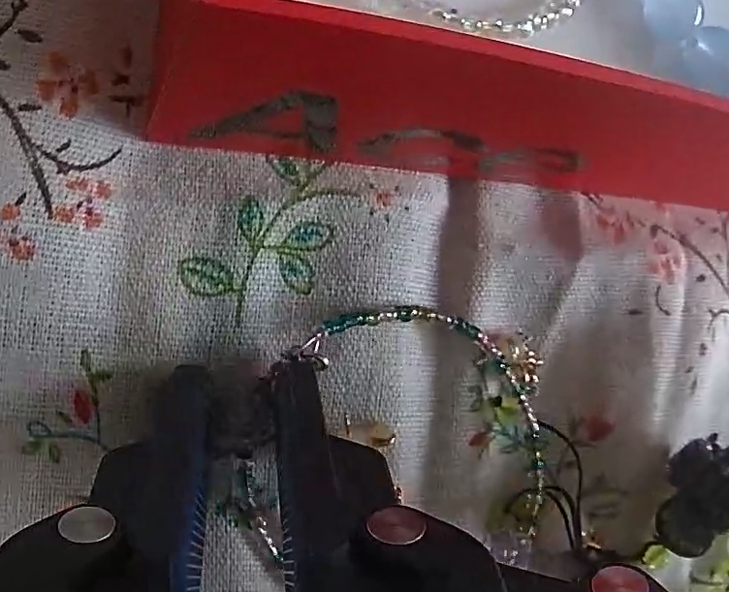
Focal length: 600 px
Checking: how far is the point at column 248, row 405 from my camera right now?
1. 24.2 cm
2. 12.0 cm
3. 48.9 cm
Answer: 2. 12.0 cm
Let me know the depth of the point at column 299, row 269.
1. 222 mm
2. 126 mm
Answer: 2. 126 mm
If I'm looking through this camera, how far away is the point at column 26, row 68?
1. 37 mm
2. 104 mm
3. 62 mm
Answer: 2. 104 mm
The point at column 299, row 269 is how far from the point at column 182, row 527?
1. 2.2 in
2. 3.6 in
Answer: 1. 2.2 in
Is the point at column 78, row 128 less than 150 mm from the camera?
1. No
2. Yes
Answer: 2. Yes
